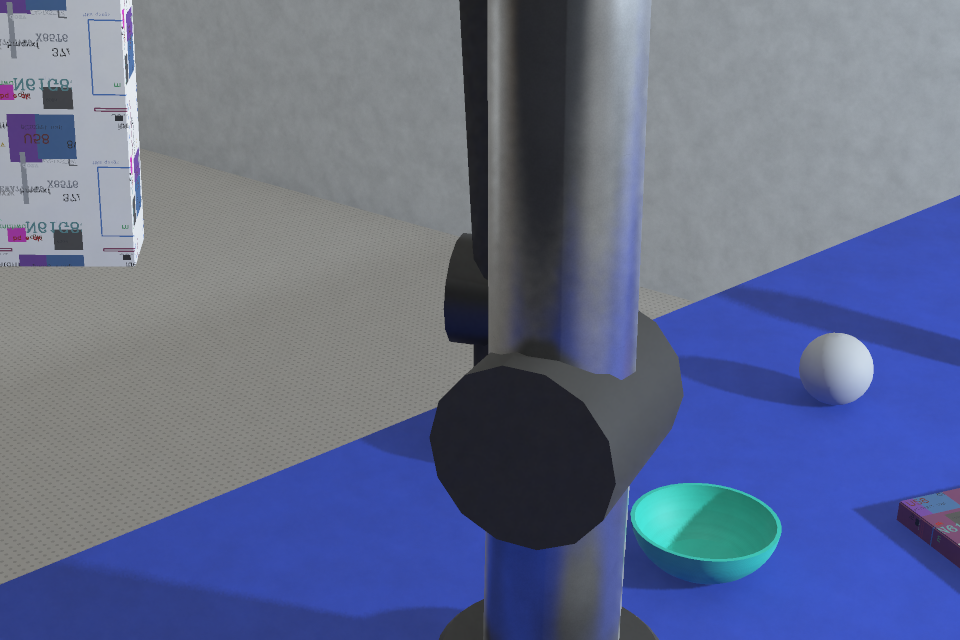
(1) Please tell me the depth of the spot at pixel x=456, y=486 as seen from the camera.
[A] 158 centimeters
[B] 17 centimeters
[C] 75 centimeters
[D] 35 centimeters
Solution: C
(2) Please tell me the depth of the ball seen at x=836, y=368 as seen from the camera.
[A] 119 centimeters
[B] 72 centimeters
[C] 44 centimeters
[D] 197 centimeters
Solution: A
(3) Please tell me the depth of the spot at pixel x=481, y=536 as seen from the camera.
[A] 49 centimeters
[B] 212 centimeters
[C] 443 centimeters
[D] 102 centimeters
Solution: D
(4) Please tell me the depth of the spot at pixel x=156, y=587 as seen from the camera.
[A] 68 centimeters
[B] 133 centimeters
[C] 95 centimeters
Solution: C
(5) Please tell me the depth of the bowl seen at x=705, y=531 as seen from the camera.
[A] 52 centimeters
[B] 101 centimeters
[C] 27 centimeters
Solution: B
